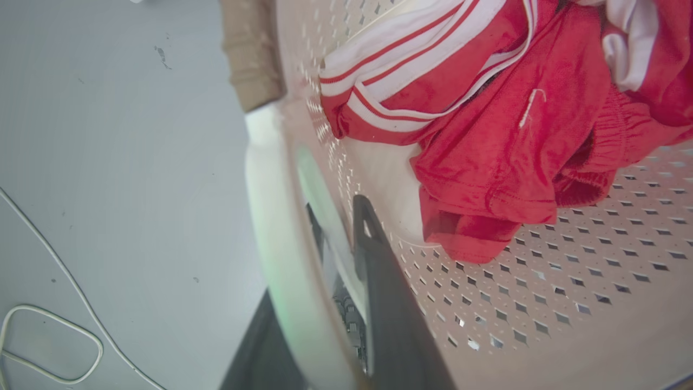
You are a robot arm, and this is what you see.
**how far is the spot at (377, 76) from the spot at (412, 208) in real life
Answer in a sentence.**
It's about 125 millimeters.

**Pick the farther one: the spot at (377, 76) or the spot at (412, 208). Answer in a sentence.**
I think the spot at (412, 208).

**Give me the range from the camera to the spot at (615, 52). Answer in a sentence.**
The camera is 173 millimeters from the spot at (615, 52).

